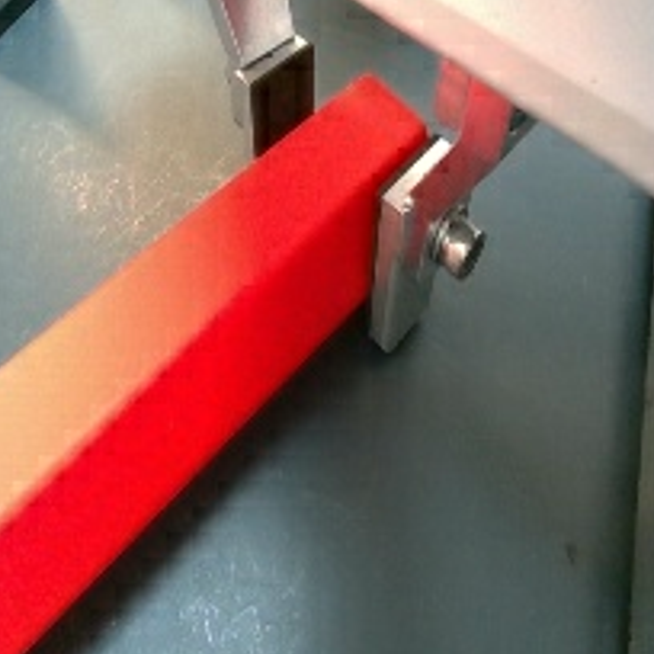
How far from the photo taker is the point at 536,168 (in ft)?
0.58

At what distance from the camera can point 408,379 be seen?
13.9 cm

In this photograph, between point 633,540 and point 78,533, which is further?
point 633,540

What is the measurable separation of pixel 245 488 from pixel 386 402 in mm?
41

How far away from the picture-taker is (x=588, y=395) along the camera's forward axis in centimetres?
13.8

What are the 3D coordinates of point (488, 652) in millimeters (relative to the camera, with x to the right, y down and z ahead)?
(36, 54, 109)

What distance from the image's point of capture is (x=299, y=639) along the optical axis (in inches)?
4.30

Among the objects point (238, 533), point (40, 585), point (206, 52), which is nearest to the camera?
point (40, 585)

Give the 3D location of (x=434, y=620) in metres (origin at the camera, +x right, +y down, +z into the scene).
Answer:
(0.024, 0.050, 0.112)

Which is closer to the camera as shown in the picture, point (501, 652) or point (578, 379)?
point (501, 652)

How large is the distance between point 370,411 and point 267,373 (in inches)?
1.15

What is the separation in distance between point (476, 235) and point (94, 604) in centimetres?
11.2

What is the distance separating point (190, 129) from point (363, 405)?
102 mm

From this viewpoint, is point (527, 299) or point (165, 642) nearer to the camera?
point (165, 642)

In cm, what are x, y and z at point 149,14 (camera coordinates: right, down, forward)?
(-7.5, -9.9, 21.2)

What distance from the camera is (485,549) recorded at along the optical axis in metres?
0.12

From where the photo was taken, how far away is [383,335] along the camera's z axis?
137 millimetres

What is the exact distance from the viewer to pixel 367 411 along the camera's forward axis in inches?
5.29

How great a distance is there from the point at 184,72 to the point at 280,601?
0.505ft

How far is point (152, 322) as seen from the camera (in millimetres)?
108

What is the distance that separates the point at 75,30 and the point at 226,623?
0.19m

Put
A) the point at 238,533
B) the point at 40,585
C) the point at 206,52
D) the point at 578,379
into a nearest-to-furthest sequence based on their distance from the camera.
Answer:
the point at 40,585, the point at 238,533, the point at 578,379, the point at 206,52

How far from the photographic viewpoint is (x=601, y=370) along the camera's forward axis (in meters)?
0.14
